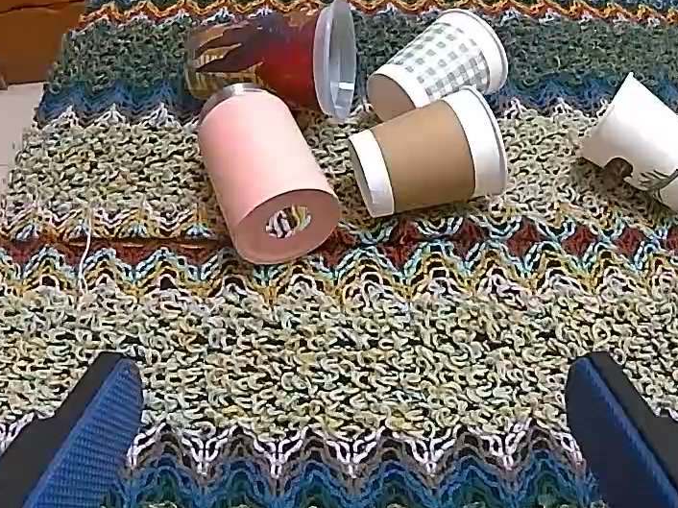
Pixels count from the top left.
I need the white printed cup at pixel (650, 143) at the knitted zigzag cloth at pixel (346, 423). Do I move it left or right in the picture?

Left

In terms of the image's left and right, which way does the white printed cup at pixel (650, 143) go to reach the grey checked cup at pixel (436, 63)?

Left

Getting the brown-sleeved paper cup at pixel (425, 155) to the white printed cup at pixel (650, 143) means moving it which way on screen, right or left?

Right

